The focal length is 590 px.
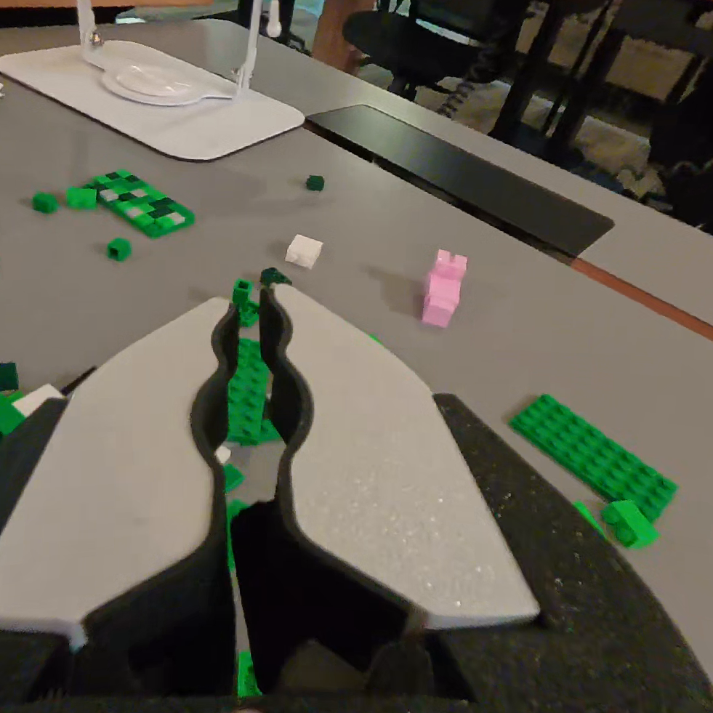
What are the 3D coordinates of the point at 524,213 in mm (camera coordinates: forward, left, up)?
(471, -122, 109)

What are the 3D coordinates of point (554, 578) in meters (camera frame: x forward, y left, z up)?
(0.073, -0.022, -0.026)

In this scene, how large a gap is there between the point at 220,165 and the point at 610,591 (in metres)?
0.386

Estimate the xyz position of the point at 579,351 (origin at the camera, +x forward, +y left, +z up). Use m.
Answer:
(0.343, -0.116, 0.003)

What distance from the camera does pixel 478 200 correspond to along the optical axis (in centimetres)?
46.8

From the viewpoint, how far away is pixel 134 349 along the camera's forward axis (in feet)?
0.330

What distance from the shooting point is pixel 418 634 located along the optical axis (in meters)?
0.065

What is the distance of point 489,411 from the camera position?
285 mm

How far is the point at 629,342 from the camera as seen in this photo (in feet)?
1.197

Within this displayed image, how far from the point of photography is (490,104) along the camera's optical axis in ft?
10.882

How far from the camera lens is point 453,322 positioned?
1.087 feet

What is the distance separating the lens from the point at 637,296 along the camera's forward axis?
16.32 inches

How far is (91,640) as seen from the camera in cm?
5.9
